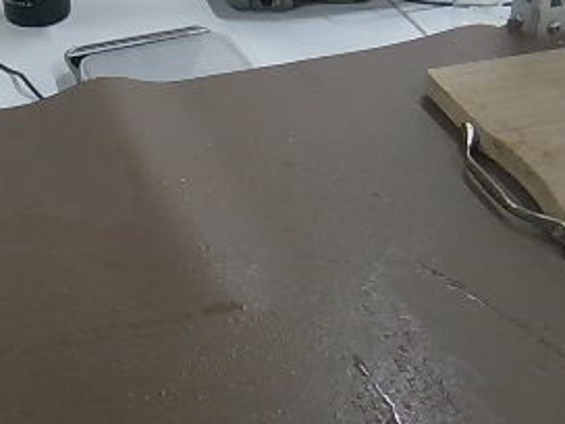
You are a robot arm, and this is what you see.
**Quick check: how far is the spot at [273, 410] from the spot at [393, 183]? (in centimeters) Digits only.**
19.4

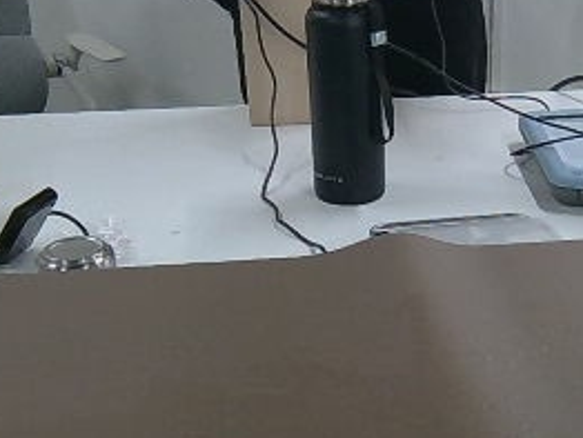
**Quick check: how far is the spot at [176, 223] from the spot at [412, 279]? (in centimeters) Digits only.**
42.2

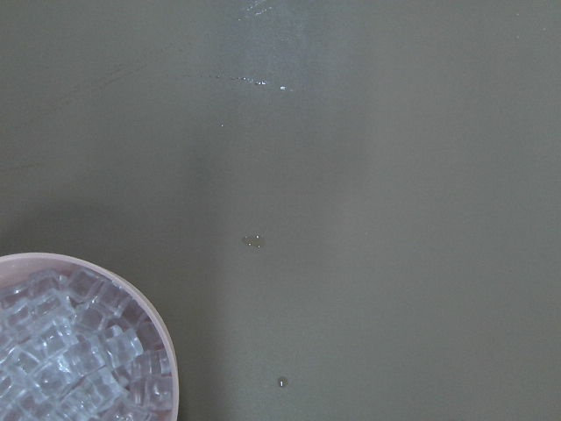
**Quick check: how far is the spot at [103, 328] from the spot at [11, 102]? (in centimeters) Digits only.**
23.8

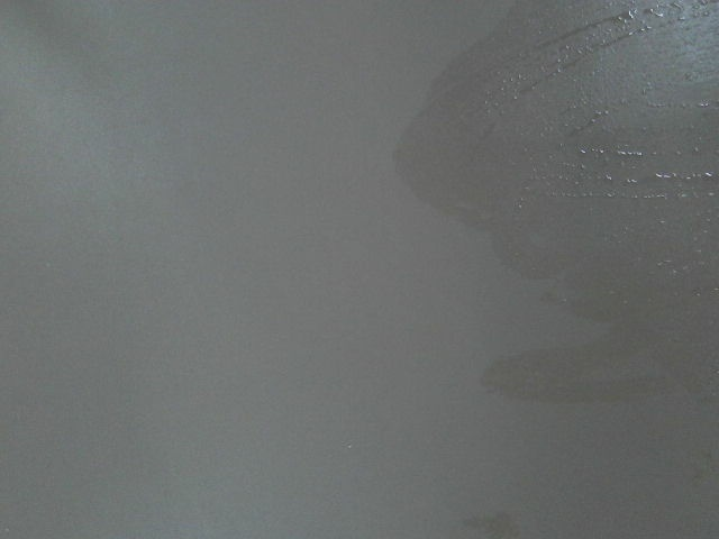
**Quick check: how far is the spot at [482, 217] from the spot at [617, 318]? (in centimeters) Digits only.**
12.0

